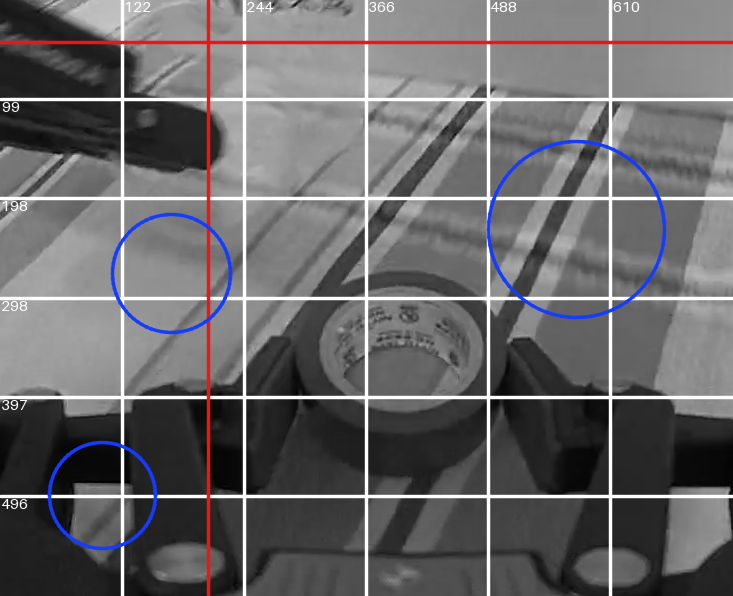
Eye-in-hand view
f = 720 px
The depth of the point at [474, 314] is 5.1 inches.
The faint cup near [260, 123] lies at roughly 10.8 inches from the camera.
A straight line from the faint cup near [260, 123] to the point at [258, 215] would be 2.3 inches long.
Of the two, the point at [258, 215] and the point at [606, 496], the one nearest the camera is the point at [606, 496].
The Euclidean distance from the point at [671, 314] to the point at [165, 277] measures 5.8 inches.
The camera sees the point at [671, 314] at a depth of 6.9 inches.
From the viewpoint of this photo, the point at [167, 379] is 7.4 inches away.
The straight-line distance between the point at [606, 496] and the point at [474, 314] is 2.4 inches.
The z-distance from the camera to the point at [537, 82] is 9.9 inches.
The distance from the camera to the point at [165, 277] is 8.7 inches.
